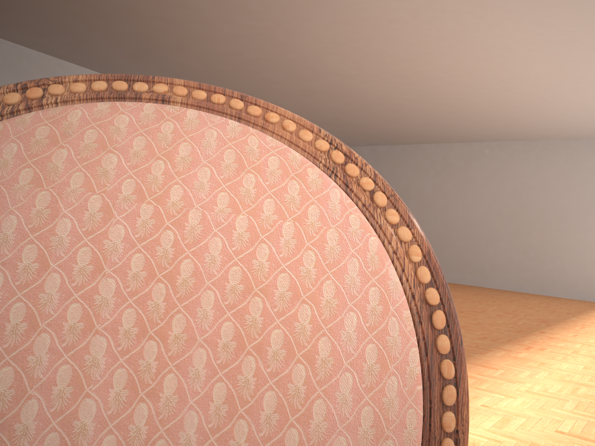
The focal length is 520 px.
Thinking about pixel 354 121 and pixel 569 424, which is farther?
pixel 354 121

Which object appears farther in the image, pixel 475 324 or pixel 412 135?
pixel 412 135

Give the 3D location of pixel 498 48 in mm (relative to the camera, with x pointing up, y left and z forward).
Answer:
(2746, -3057, 7822)

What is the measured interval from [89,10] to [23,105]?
346 inches

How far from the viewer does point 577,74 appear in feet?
28.1

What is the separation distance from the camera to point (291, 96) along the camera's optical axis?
11.6m

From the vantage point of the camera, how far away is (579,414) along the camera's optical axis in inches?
114

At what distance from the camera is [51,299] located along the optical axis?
0.26 metres

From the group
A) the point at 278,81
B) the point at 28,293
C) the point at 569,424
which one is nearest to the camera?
the point at 28,293

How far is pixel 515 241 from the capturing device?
13621mm

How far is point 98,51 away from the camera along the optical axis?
9804 millimetres

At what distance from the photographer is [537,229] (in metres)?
13.3

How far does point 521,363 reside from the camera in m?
4.19

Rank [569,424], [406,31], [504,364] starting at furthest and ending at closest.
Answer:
[406,31] > [504,364] > [569,424]

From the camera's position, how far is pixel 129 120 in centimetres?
30

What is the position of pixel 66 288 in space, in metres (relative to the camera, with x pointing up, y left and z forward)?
(-0.03, 0.12, 0.27)

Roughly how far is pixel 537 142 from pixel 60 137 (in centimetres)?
1481

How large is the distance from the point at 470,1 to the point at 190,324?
23.6 ft

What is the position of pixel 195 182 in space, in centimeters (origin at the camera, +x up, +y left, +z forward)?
(3, 6, 29)

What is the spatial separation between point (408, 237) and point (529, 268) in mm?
14372

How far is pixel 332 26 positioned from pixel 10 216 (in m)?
7.96

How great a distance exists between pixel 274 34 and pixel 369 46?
1518mm

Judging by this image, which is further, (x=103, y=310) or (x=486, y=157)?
(x=486, y=157)
